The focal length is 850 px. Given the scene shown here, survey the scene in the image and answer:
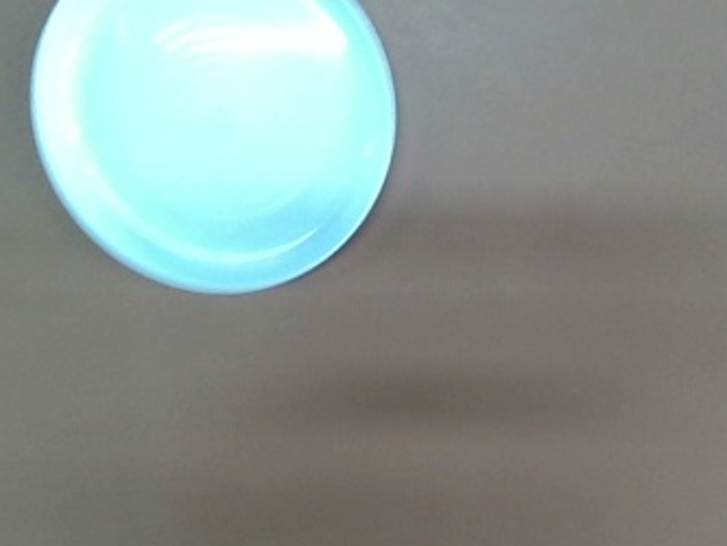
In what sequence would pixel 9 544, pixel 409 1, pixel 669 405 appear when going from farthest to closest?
1. pixel 9 544
2. pixel 669 405
3. pixel 409 1

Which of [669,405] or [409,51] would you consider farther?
[669,405]

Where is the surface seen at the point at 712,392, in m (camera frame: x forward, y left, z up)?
(0.492, -0.213, -0.072)

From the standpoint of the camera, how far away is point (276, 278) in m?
0.48

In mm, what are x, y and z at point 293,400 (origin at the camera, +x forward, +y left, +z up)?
(508, 41, -77)

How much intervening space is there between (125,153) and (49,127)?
40 millimetres

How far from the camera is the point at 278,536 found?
20.74 inches

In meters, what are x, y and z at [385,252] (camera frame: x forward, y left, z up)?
(0.488, -0.013, 0.011)

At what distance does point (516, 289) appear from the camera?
1.599 feet

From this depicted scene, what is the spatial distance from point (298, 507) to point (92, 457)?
127 mm

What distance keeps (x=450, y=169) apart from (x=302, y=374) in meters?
0.15

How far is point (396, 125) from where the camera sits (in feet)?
1.55

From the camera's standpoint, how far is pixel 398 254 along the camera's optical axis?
488 mm

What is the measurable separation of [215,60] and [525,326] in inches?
8.86

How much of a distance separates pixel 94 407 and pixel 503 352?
0.803 feet

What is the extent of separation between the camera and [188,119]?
1.568ft

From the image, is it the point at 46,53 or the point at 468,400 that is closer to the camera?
the point at 46,53

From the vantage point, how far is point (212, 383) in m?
0.51

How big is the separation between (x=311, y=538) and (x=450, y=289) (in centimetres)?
18.2

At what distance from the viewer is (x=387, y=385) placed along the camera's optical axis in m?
0.50

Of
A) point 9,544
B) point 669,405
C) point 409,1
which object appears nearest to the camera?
point 409,1

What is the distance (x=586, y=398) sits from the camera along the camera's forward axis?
49.8 centimetres

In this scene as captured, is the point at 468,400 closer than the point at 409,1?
No
